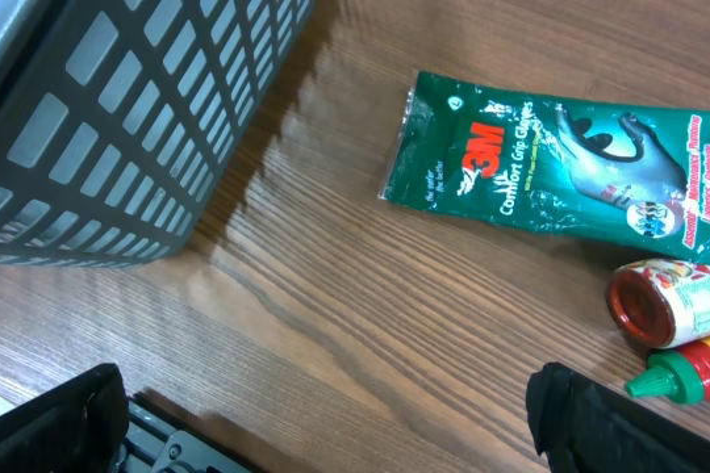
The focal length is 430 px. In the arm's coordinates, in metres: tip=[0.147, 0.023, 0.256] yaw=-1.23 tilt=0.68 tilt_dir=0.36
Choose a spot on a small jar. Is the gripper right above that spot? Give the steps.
Small jar: pixel (679, 301)
Going straight down, the gripper lands at: (336, 349)
Gap right in the image ≈ 0.243 m
Gap up in the image ≈ 0.036 m
Image right, in the arm's axes = (cos(yaw), sin(yaw)) = (cos(-1.23), sin(-1.23)) = (0.334, -0.942)
Image up, in the arm's axes = (-sin(yaw), cos(yaw)) = (0.942, 0.334)
Move = gap right × image right + gap up × image up = 0.243 × (0.334, -0.942) + 0.036 × (0.942, 0.334) = (0.115, -0.217) m
Goal = tip + move = (0.147, 0.023) + (0.115, -0.217) = (0.262, -0.194) m
Distance to move = √(0.115² + (-0.217)²) = 0.246 m
Lined up (within 0.02 m)? 0.246 ≥ 0.02, so no
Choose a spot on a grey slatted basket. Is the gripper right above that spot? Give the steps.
Grey slatted basket: pixel (76, 175)
Going straight down, the gripper lands at: (336, 349)
Gap right in the image ≈ -0.111 m
Gap up in the image ≈ 0.079 m
Image right, in the arm's axes = (cos(yaw), sin(yaw)) = (cos(-1.23), sin(-1.23)) = (0.334, -0.942)
Image up, in the arm's axes = (-sin(yaw), cos(yaw)) = (0.942, 0.334)
Move = gap right × image right + gap up × image up = -0.111 × (0.334, -0.942) + 0.079 × (0.942, 0.334) = (0.037, 0.131) m
Goal = tip + move = (0.147, 0.023) + (0.037, 0.131) = (0.184, 0.154) m
Distance to move = √(0.037² + 0.131²) = 0.136 m
Lined up (within 0.02 m)? 0.136 ≥ 0.02, so no
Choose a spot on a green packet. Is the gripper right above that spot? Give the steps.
Green packet: pixel (626, 175)
Going straight down, the gripper lands at: (336, 349)
Gap right in the image ≈ 0.235 m
Gap up in the image ≈ 0.138 m
Image right, in the arm's axes = (cos(yaw), sin(yaw)) = (cos(-1.23), sin(-1.23)) = (0.334, -0.942)
Image up, in the arm's axes = (-sin(yaw), cos(yaw)) = (0.942, 0.334)
Move = gap right × image right + gap up × image up = 0.235 × (0.334, -0.942) + 0.138 × (0.942, 0.334) = (0.208, -0.175) m
Goal = tip + move = (0.147, 0.023) + (0.208, -0.175) = (0.355, -0.152) m
Distance to move = √(0.208² + (-0.175)²) = 0.272 m
Lined up (within 0.02 m)? 0.272 ≥ 0.02, so no
